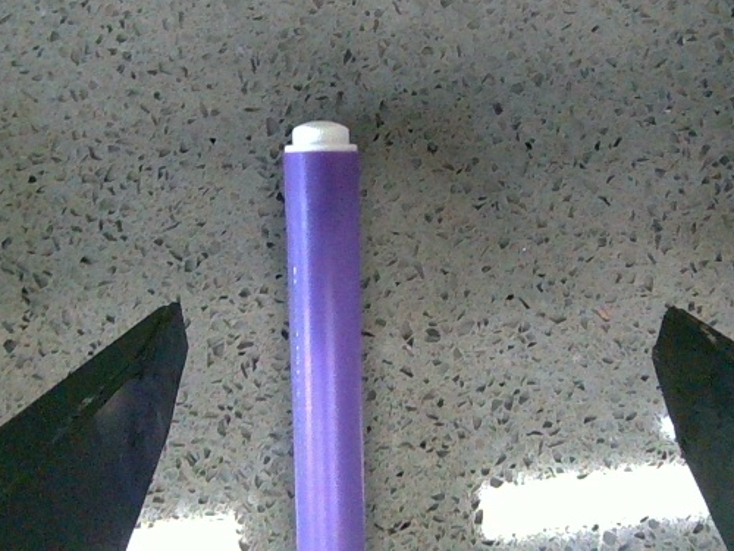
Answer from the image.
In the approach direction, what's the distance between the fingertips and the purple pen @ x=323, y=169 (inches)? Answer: approximately 1.2 inches
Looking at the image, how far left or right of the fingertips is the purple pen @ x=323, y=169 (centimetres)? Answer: left 1.7 centimetres
